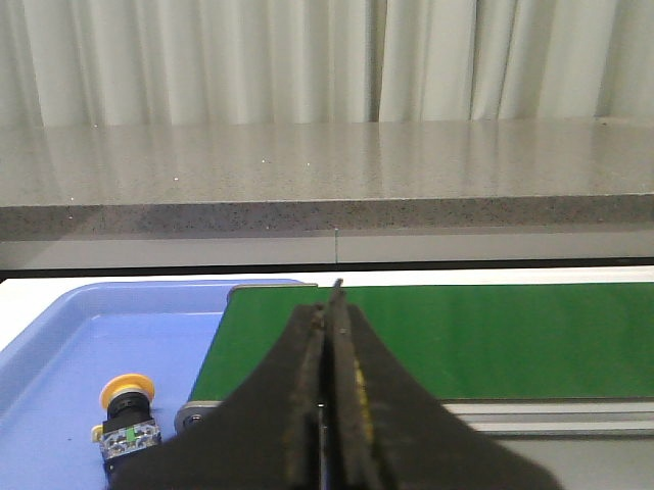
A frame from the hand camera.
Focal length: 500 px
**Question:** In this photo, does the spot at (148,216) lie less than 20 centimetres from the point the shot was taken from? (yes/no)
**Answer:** no

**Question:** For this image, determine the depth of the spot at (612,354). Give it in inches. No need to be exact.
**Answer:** 13 inches

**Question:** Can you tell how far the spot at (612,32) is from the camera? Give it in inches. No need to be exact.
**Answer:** 44 inches

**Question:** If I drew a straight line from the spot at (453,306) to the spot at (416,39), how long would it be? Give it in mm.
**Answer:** 881 millimetres

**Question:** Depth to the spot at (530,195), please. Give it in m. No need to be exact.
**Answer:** 0.60 metres

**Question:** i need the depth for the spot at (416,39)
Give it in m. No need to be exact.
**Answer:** 1.14 metres

